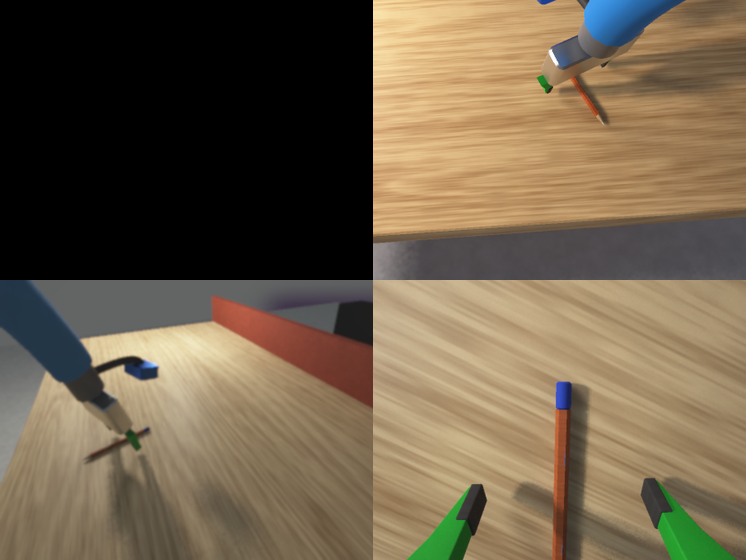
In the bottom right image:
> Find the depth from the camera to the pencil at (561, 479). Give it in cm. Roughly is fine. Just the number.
12
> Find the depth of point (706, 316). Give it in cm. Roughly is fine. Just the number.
11
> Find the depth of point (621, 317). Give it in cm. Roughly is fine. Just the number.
11
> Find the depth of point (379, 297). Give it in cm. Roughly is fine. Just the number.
12
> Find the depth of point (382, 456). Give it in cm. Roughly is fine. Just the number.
13
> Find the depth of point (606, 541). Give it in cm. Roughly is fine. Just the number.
13
